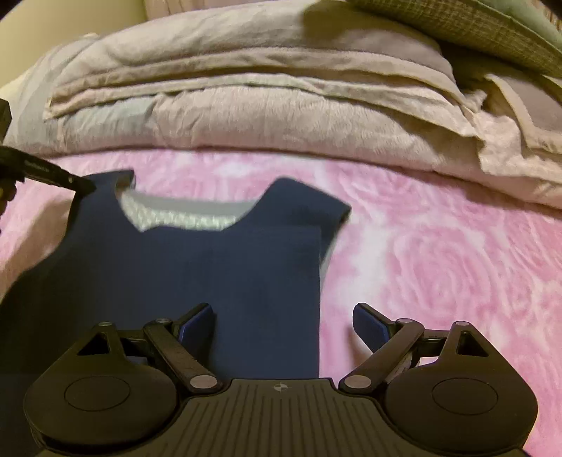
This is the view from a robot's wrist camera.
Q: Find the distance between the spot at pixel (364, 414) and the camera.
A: ~45 millimeters.
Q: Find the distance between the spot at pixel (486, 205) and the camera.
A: ~229 millimeters.
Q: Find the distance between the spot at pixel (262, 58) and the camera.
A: ~241 millimeters.
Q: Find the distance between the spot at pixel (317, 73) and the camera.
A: ~239 millimeters.
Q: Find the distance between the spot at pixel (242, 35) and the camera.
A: ~230 millimeters.
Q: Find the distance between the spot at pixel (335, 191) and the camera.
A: ~251 millimeters.
